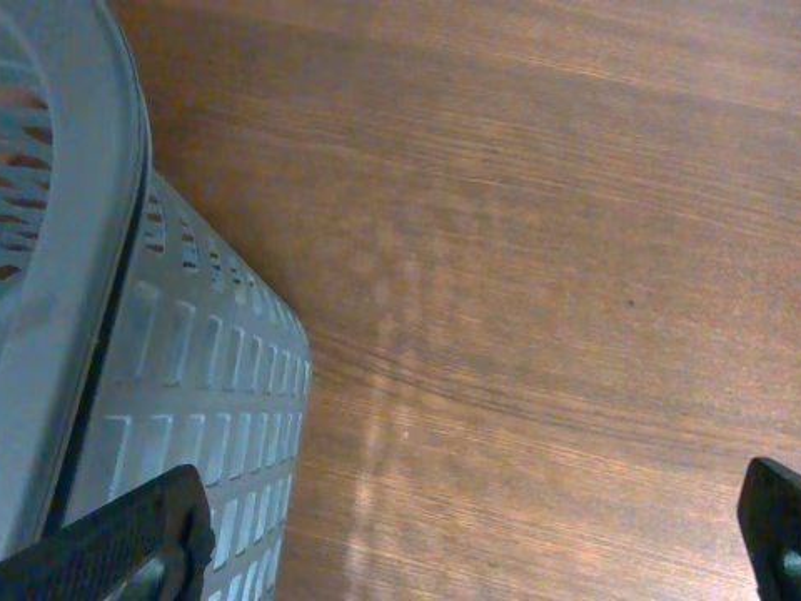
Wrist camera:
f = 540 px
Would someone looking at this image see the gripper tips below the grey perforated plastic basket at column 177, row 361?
Yes.
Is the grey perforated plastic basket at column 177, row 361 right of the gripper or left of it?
Left.
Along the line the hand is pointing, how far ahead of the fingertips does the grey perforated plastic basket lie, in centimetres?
About 8 centimetres.
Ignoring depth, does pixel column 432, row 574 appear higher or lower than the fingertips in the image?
Lower.
